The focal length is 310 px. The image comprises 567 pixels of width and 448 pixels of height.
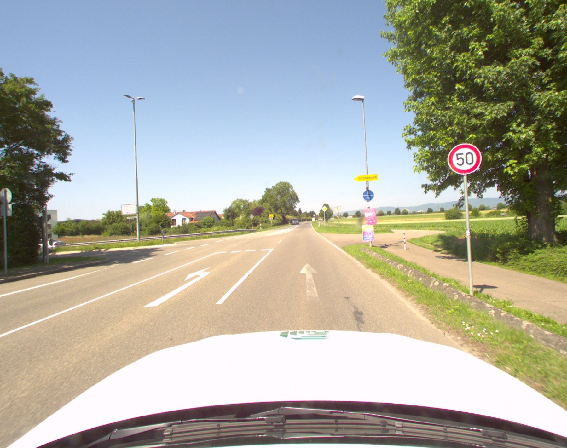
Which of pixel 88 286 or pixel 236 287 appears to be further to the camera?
pixel 88 286

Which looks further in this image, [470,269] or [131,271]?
[131,271]

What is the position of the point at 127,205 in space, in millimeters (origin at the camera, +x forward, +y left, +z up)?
(27439, 13425, 1607)

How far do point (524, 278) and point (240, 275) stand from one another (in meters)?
7.87

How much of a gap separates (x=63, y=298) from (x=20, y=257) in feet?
37.3

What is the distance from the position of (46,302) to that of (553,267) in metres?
12.8

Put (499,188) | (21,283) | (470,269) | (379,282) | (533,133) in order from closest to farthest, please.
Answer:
1. (379,282)
2. (533,133)
3. (470,269)
4. (21,283)
5. (499,188)

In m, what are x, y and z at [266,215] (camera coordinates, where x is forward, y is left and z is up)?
(77.60, 3.97, 2.19)

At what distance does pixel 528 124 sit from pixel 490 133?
3.46 feet

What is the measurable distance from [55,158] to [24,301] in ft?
54.9

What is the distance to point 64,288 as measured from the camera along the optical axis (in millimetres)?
8911

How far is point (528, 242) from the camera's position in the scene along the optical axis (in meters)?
10.3

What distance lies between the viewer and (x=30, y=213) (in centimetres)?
1717

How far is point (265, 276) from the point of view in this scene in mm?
8137

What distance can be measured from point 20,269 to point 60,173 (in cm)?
772

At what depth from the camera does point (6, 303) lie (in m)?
7.43

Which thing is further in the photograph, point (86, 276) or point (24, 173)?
point (24, 173)

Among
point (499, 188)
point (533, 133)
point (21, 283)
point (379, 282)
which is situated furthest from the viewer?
point (499, 188)

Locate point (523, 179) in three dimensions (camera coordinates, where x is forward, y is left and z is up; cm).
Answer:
(905, -748, 136)

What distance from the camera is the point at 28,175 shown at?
14.5m

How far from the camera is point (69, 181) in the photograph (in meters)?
19.3

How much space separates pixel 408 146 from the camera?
12.8m

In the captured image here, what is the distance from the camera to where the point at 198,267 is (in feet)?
35.2
